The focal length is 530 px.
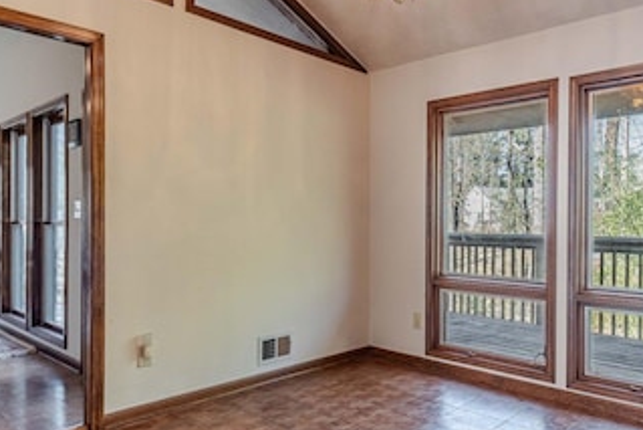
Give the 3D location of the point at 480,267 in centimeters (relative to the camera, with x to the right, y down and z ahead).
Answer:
(125, 41, 400)

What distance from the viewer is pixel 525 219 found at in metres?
3.74

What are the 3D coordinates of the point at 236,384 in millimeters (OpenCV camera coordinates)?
(-556, 1163, 3726)

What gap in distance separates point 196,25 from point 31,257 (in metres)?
2.97

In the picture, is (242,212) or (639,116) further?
(242,212)

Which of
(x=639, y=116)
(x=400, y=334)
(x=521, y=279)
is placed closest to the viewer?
(x=639, y=116)

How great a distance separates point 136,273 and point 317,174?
1.61m

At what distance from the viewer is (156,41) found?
131 inches

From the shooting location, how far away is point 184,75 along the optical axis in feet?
11.3

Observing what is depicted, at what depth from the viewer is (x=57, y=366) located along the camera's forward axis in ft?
14.8

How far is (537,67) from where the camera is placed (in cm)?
354

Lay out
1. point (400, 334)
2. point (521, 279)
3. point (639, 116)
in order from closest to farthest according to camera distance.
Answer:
point (639, 116) < point (521, 279) < point (400, 334)

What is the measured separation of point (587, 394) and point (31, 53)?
17.5ft

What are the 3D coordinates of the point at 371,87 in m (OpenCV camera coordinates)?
(0.47, -1.12, 4.68)

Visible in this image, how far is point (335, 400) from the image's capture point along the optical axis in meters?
3.51

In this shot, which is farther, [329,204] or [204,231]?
[329,204]

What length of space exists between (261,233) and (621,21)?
2.76 meters

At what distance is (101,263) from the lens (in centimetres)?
311

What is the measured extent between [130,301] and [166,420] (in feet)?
2.39

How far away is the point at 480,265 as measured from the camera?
4.00m

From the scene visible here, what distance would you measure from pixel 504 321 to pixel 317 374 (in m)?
1.48

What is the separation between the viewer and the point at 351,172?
455 cm

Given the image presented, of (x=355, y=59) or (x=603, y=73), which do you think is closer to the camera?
(x=603, y=73)
